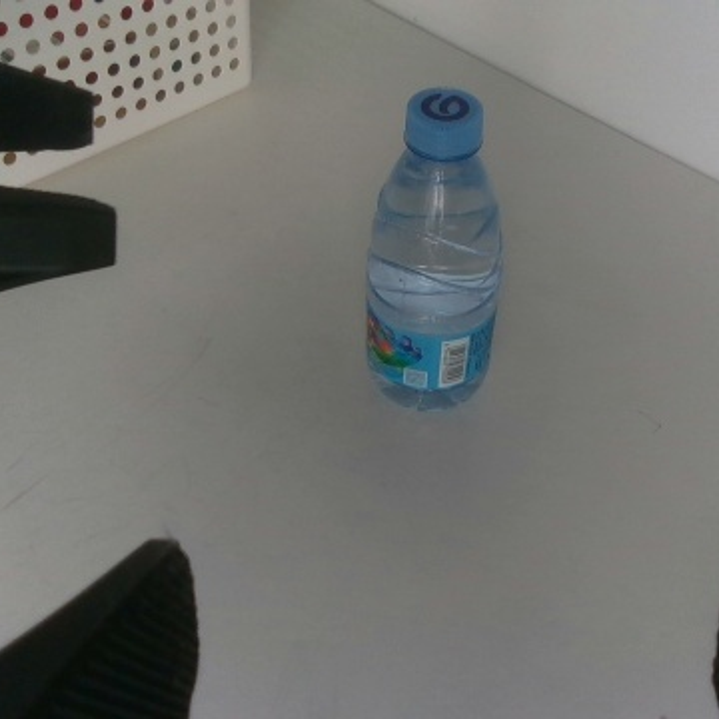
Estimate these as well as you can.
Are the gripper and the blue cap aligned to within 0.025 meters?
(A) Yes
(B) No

(B) No

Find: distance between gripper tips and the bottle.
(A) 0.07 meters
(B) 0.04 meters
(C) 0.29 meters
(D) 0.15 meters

(C) 0.29 meters

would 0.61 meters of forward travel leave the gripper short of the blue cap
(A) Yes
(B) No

(B) No

